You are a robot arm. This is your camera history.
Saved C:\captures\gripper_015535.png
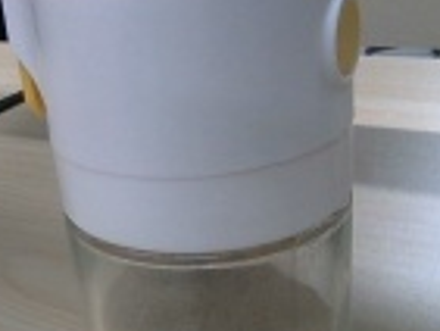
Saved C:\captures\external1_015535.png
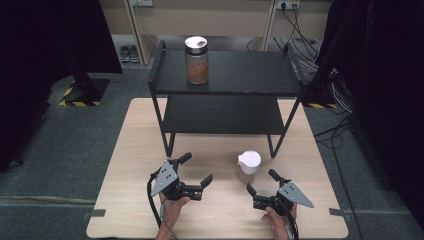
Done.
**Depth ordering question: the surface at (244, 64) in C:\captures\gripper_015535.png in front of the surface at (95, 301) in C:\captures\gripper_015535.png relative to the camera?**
Yes

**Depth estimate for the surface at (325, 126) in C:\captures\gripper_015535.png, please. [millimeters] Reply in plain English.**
The picture puts the surface at (325, 126) in C:\captures\gripper_015535.png at a depth of 125 mm.

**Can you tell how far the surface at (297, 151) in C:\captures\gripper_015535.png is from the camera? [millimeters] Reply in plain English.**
The camera is separated from the surface at (297, 151) in C:\captures\gripper_015535.png by 122 mm.

